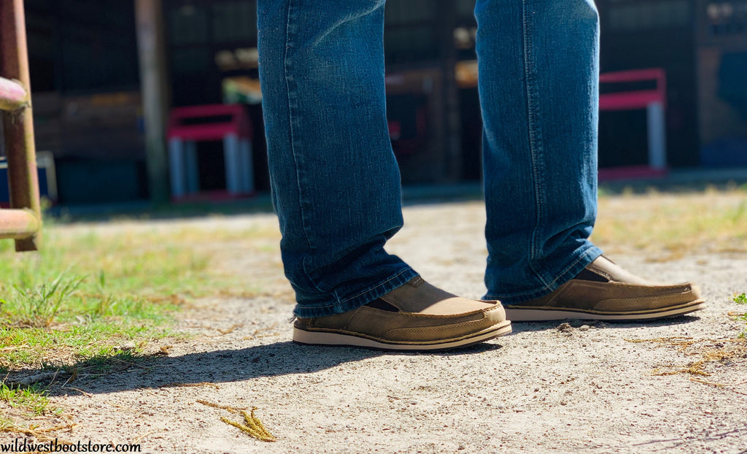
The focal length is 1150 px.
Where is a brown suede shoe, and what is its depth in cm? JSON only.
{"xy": [409, 322], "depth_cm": 154.8}
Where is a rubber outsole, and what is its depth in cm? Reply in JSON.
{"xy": [393, 345], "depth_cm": 155.7}
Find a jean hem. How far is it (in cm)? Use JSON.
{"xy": [358, 296], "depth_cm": 156.4}
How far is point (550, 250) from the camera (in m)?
1.651
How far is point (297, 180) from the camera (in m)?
1.530
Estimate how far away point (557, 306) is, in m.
1.672
